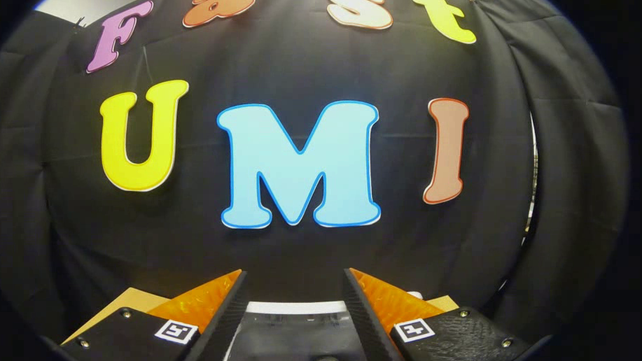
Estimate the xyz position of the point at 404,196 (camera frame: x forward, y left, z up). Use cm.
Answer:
(49.2, -19.4, -4.3)

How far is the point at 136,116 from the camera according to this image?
0.381 m

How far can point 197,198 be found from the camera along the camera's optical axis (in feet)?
1.428

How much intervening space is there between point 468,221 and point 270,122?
622 millimetres

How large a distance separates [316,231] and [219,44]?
1.787 feet

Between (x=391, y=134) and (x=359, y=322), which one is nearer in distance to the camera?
(x=359, y=322)

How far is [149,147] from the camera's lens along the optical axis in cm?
39.3

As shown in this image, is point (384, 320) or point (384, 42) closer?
point (384, 320)

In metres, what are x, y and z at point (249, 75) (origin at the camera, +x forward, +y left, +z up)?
(0.411, 0.147, 0.257)

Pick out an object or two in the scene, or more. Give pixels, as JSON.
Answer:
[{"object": "bin", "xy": [292, 307]}]

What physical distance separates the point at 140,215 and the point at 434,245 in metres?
0.797

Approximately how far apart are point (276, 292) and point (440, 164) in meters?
0.545

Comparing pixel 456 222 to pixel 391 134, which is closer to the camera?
pixel 391 134

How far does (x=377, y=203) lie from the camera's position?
1.574ft

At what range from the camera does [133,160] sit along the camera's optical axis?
0.389 metres

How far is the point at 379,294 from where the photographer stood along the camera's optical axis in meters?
0.110

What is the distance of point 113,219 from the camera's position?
412 mm

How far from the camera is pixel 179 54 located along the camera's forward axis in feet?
1.254
